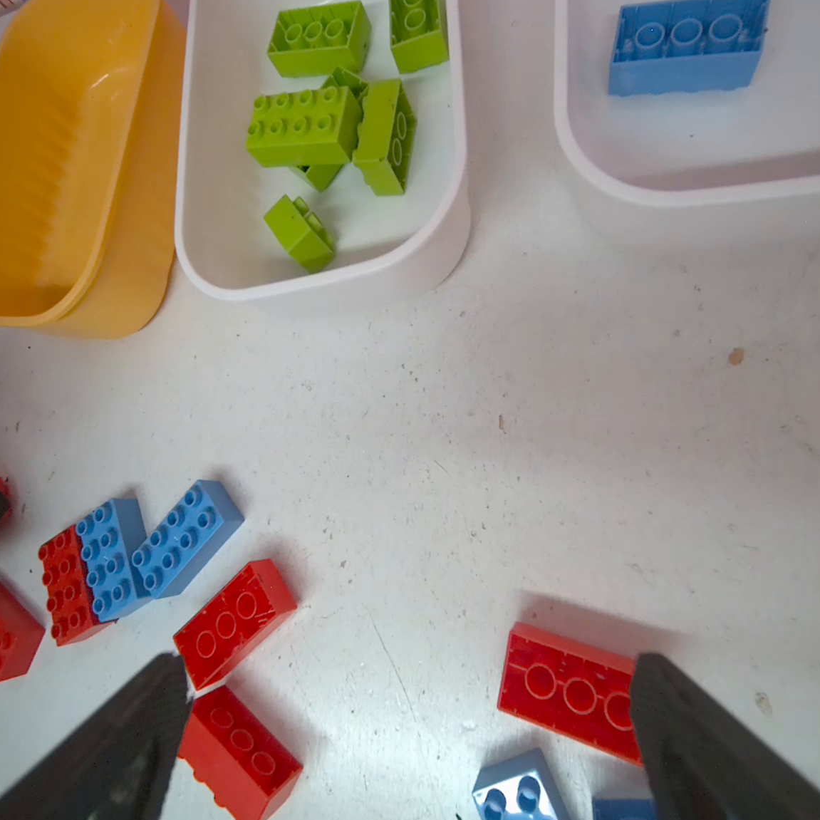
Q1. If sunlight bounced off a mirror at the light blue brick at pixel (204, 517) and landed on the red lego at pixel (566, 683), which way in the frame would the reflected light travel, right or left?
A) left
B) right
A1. B) right

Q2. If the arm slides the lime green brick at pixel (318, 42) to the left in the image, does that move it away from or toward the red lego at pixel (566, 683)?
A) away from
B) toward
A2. A) away from

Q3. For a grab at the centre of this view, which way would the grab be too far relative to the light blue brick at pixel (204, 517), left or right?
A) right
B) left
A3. A) right

